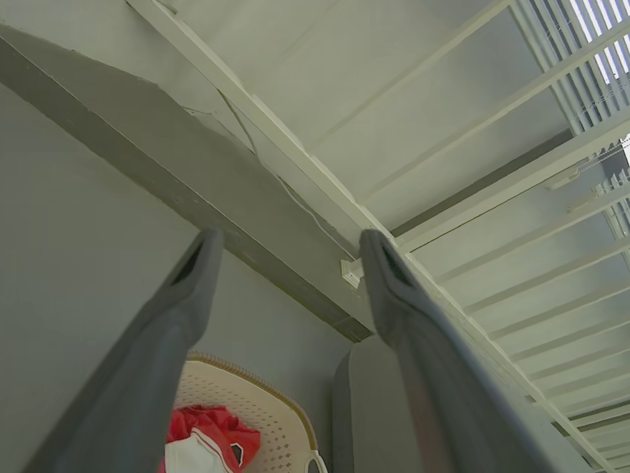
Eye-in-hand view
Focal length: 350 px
- what depth is point (x=361, y=469) at
(1) 27.6 centimetres (2) 60.5 centimetres (3) 12.6 centimetres (4) 5.7 centimetres
- 2
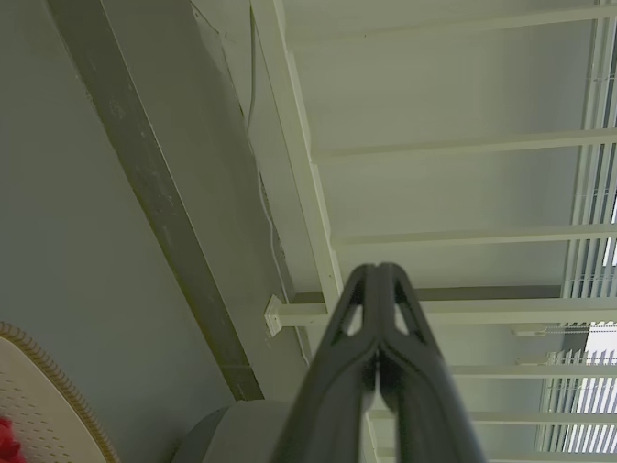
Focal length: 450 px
- what depth is point (x=330, y=203) at
(1) 78.7 centimetres (2) 112.6 centimetres
- 2
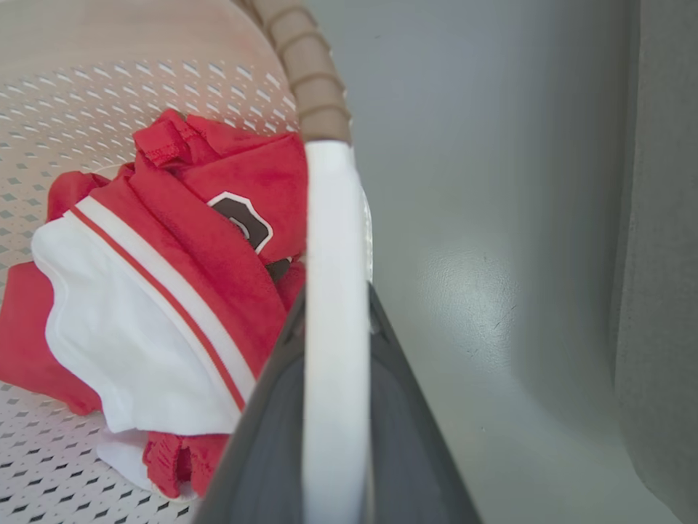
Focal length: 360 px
- what depth is point (x=99, y=218) at
(1) 8.7 centimetres (2) 15.5 centimetres
- 2
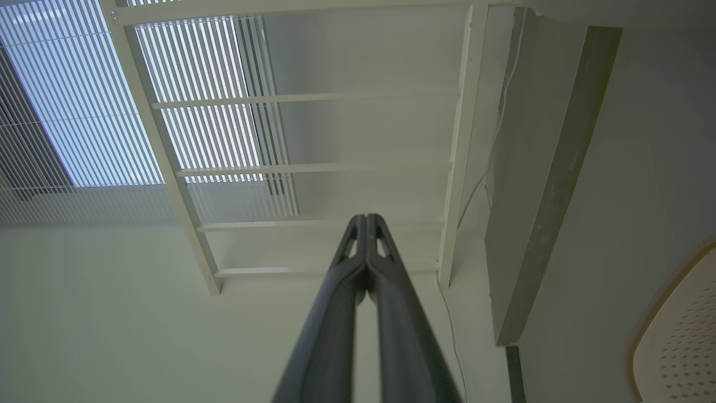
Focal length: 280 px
- what depth is point (x=296, y=249) at
(1) 33.7 centimetres (2) 102.4 centimetres (3) 58.7 centimetres
- 2
